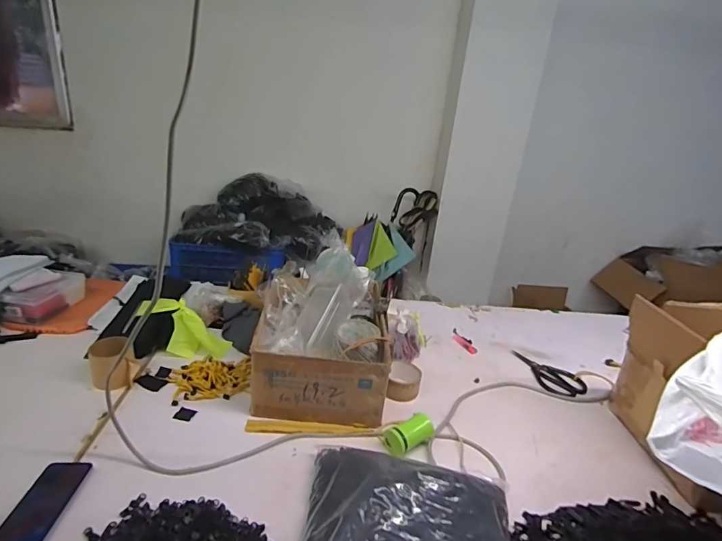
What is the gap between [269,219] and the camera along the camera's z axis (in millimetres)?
2446

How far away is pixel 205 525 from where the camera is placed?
1.911 feet

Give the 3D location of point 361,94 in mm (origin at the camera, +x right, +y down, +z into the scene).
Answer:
(-5, -1036, 2525)

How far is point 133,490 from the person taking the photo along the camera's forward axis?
61.7 cm

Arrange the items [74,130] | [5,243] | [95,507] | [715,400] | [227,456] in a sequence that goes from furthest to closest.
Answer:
[74,130] > [5,243] > [227,456] > [95,507] > [715,400]

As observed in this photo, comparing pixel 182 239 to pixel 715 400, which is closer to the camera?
pixel 715 400

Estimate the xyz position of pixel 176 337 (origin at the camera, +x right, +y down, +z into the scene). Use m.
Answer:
(-0.440, 0.160, 0.983)

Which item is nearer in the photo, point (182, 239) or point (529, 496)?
point (529, 496)

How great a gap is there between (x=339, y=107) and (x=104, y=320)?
75.66 inches

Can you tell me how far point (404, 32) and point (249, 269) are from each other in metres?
1.92

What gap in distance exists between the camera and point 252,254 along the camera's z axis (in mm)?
2111

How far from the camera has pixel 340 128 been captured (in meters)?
2.55

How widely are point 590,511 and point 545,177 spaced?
7.693 feet

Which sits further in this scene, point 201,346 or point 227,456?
point 201,346

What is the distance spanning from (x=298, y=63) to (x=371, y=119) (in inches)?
20.69

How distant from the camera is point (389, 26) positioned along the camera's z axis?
7.953ft

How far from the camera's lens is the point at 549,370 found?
108.3cm

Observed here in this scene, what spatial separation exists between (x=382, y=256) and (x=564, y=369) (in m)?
1.34

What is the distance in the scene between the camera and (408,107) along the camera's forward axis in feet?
8.33

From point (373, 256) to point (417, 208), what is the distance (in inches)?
17.29

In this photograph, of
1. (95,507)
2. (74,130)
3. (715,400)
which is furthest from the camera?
(74,130)

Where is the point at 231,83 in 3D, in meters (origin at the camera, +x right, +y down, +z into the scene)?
(-0.704, -1.010, 2.254)

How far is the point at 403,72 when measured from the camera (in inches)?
98.59
